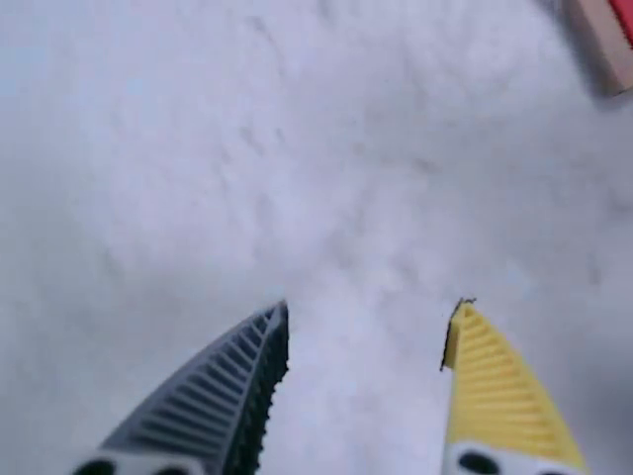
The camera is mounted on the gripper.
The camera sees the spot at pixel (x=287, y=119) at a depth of 18.0 cm.
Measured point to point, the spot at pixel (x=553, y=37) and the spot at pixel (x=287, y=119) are 9.9 cm apart.
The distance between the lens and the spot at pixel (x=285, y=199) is 18.4 cm.
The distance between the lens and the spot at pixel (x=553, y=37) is 15.8 cm.
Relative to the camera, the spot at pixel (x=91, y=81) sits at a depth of 17.9 cm.
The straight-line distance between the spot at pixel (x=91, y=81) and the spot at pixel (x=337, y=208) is 11.0 cm.
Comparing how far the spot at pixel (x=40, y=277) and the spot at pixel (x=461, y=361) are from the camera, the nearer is the spot at pixel (x=461, y=361).
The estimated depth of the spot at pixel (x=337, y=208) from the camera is 18.1 cm.
